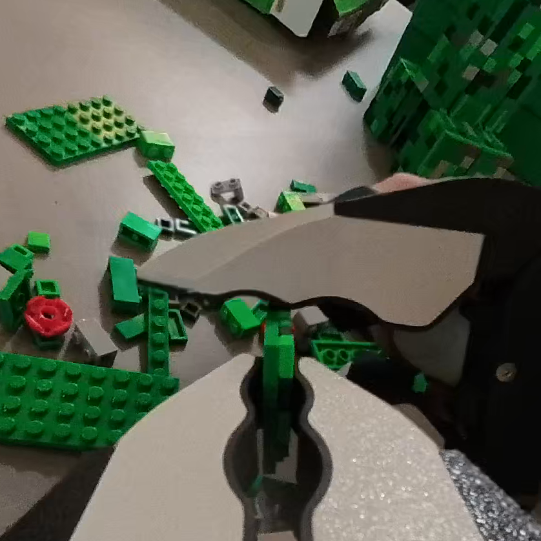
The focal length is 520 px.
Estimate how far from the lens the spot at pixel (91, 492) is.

It's 7.9 centimetres away.

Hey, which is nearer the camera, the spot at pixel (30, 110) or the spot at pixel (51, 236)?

Closer: the spot at pixel (51, 236)

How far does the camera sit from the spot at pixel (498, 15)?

36.2 centimetres.

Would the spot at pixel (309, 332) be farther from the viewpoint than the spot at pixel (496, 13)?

no

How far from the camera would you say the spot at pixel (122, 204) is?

About 26.1 centimetres from the camera.

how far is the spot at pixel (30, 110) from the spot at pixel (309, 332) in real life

Estimated: 17.3 centimetres.

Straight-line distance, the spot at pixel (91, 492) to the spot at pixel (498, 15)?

The distance is about 37.5 centimetres.

